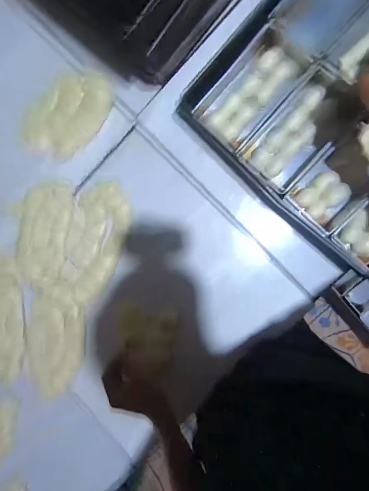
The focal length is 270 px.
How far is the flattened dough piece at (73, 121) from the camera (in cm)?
54.2
